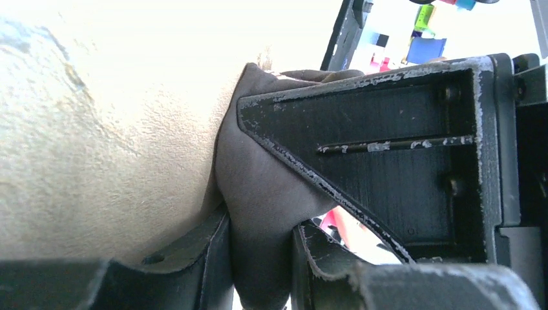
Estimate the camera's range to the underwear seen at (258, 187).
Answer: 107 mm
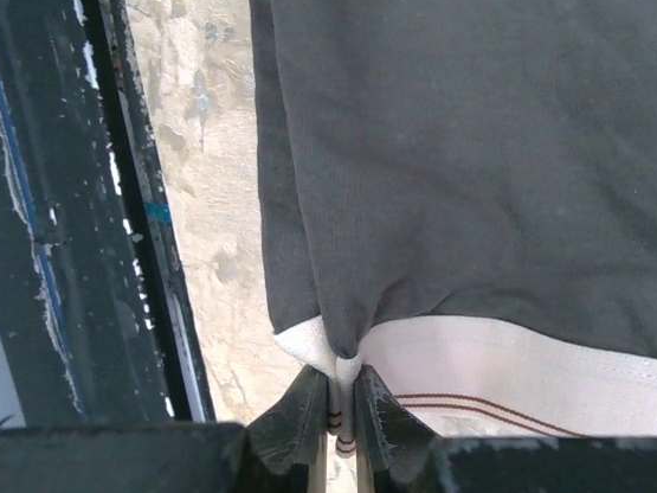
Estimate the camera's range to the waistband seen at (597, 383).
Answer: 164 mm
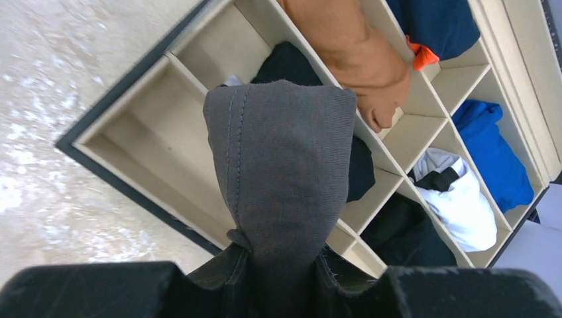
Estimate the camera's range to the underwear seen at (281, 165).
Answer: 100 mm
